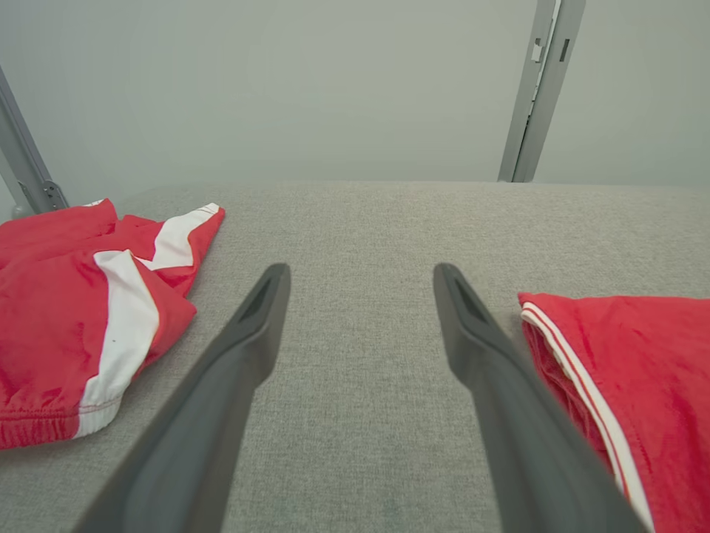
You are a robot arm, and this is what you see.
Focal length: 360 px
<question>Depth of the spot at (560, 72) from the viewer?</question>
<answer>61.8 cm</answer>
<question>Could you estimate how far the spot at (352, 254) is from the camera?</question>
<answer>30.7 cm</answer>
<question>Please tell me the depth of the spot at (294, 357) as seen from the camera.</question>
<answer>22.4 cm</answer>
